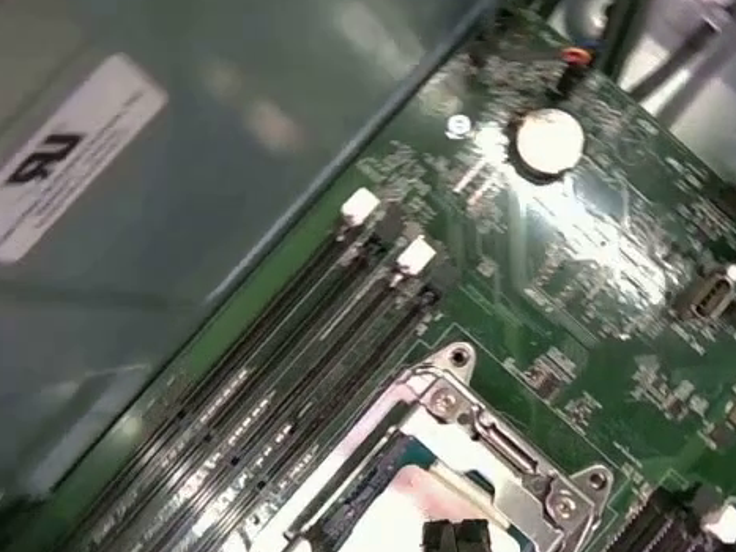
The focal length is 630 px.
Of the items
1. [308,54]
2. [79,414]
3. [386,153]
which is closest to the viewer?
[308,54]

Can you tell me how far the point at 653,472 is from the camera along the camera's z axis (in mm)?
183

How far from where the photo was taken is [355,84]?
15.2 centimetres

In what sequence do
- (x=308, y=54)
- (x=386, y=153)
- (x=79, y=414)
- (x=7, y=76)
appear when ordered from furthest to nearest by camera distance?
(x=386, y=153)
(x=79, y=414)
(x=308, y=54)
(x=7, y=76)

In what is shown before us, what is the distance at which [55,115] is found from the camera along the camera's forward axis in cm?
7.3

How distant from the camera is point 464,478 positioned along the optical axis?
0.584 feet

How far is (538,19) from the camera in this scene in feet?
0.642

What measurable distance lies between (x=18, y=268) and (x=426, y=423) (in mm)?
120

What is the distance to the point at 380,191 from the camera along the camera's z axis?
0.193 metres

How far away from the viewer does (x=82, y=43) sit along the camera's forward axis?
0.069 m

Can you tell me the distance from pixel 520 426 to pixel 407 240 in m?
0.066

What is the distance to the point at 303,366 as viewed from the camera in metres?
0.187

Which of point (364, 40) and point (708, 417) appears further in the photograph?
point (708, 417)

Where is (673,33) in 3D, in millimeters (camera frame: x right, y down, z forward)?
(106, -84, 211)

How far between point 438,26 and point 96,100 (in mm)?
118

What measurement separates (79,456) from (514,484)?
12.8cm

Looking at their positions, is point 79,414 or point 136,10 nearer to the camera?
point 136,10

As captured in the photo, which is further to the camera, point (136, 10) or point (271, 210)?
point (271, 210)

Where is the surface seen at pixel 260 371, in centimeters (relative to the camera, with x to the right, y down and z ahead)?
(-3.1, 2.8, 18.7)

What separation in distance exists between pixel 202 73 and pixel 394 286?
0.339 feet

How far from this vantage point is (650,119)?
0.631 ft

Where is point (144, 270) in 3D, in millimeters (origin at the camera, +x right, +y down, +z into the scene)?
(-44, -1, 128)

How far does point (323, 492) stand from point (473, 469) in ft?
0.146
